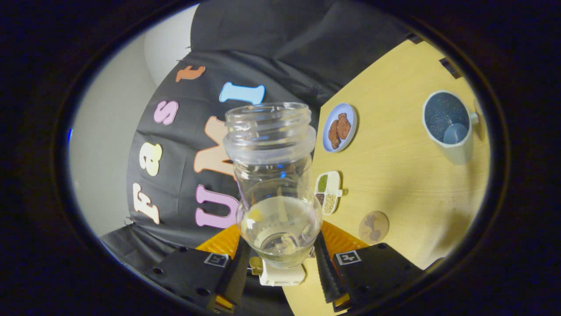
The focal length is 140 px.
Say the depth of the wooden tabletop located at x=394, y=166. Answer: 9 in
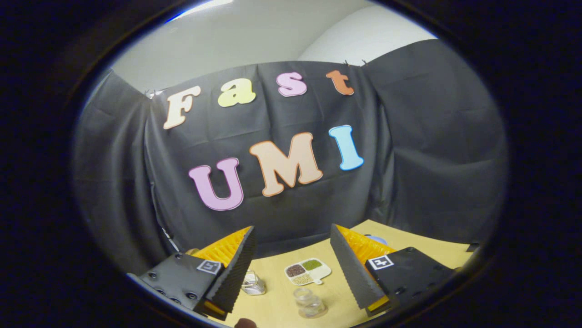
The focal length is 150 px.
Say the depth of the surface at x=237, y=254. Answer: 3 in
